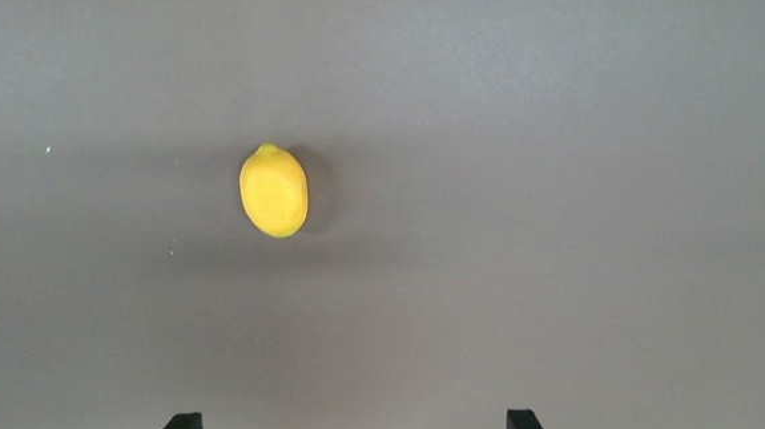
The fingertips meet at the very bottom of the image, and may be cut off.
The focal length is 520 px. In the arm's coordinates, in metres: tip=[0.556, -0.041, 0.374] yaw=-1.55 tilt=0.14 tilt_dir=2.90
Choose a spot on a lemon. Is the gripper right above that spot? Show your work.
Lemon: pixel (274, 194)
Going straight down, the gripper lands at: (387, 201)
Error right in the picture ≈ -0.102 m
Error up in the picture ≈ 0.017 m
Picture right, in the arm's axes = (cos(yaw), sin(yaw)) = (cos(-1.55), sin(-1.55)) = (0.021, -1.000)
Picture up, in the arm's axes = (-sin(yaw), cos(yaw)) = (1.000, 0.021)
Move = error right × picture right + error up × picture up = -0.102 × (0.021, -1.000) + 0.017 × (1.000, 0.021) = (0.015, 0.102) m
New position = tip + move = (0.556, -0.041) + (0.015, 0.102) = (0.571, 0.061) m
Length of the move = √(0.015² + 0.102²) = 0.103 m
Lined up (within 0.02 m)? 0.103 ≥ 0.02, so no
